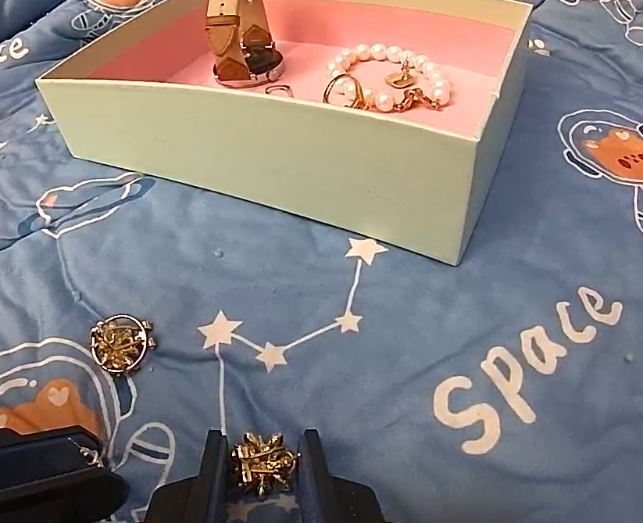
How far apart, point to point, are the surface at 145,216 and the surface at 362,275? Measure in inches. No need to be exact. 4
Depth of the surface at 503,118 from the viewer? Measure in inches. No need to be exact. 6
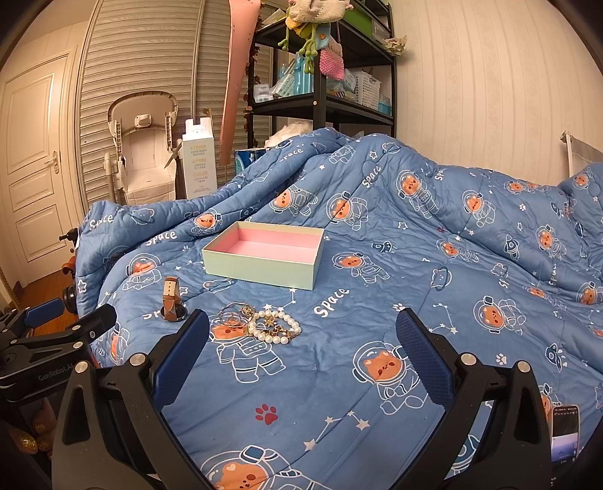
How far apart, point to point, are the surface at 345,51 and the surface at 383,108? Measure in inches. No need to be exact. 18
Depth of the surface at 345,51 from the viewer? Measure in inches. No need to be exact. 41
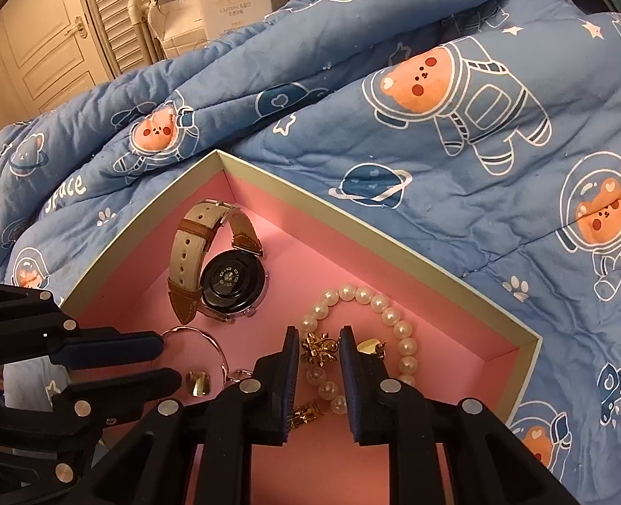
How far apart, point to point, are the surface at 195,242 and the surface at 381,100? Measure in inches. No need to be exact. 5
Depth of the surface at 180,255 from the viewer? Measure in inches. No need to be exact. 4
